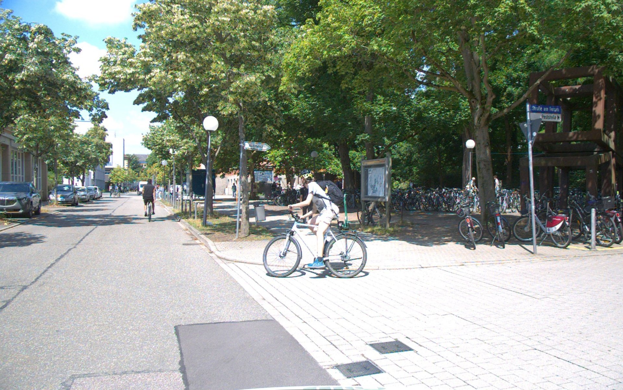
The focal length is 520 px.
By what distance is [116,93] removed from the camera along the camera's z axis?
22348 mm

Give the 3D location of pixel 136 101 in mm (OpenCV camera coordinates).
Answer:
(-8384, -4007, 24426)

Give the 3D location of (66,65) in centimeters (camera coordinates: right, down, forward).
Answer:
(-938, -450, 1960)

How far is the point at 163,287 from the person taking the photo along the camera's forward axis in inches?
316

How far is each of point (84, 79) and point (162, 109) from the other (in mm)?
5338

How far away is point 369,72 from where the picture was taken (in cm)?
1545

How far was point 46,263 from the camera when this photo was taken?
10.5m

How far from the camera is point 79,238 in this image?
15.7 meters

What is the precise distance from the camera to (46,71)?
18.9m

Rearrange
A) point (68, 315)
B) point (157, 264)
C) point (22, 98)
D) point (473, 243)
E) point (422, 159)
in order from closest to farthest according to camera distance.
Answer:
point (68, 315), point (157, 264), point (473, 243), point (22, 98), point (422, 159)

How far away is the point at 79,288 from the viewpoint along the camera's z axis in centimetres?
788

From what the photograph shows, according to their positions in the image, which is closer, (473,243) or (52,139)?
(473,243)

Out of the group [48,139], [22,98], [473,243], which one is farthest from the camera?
[48,139]

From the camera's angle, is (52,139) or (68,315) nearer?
(68,315)

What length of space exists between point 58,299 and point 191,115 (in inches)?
772

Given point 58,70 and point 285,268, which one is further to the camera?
point 58,70

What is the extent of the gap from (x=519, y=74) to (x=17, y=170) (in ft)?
127

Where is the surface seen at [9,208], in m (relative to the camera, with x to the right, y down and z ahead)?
(-14.25, 0.73, 24.31)

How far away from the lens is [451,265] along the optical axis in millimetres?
9482

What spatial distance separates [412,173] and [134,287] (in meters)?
40.9

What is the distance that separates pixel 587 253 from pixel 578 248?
0.92 metres

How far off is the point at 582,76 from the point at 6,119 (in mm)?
19710

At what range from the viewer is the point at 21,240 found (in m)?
15.5
